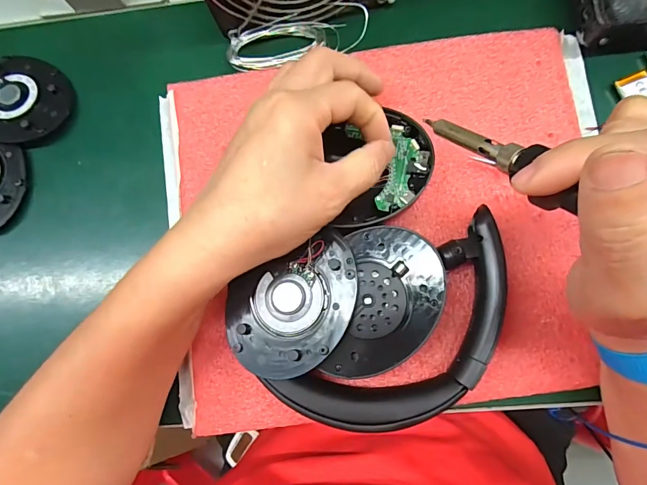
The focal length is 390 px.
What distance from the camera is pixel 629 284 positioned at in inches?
4.76

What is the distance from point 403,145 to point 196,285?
0.476 ft

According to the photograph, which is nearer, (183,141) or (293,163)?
(293,163)

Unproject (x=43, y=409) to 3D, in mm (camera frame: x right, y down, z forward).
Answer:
(-135, 81, 191)

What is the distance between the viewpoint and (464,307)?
235mm

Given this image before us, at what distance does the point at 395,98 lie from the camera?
25.9 centimetres

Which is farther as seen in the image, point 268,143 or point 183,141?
point 183,141

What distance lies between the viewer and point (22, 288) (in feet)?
0.898

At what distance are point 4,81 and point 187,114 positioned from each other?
14.2cm

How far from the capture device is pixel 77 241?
0.274 meters

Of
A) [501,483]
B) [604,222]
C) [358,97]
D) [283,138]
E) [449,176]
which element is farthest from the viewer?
[501,483]

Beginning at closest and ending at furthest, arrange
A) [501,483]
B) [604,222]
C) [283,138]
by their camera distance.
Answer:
[604,222]
[283,138]
[501,483]

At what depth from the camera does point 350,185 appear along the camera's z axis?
0.636ft

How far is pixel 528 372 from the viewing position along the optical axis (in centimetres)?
22.6

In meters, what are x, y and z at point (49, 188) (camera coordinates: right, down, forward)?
(-0.194, -0.038, 0.282)

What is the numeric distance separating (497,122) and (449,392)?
0.169 metres

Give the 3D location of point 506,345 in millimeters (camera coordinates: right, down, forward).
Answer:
(109, 61, 229)

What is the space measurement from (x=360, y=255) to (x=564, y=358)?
0.134m

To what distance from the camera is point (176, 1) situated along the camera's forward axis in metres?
0.298

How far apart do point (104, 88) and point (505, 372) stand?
0.337m

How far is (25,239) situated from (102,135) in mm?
91

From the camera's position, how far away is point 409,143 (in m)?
0.237
